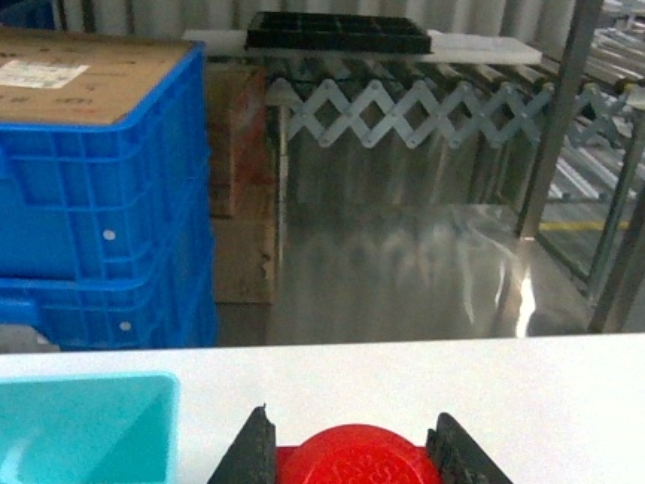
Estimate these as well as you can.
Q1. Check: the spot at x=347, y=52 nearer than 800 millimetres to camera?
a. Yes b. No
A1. b.

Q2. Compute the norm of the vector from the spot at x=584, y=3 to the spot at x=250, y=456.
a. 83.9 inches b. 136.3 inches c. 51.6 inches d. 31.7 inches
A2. c.

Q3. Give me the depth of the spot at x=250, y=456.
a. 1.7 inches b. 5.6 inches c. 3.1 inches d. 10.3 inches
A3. c.

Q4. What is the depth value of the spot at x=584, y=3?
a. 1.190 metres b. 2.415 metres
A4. a.

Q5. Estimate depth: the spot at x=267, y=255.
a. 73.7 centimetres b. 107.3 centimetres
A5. b.

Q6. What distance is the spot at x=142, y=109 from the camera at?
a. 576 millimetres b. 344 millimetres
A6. a.

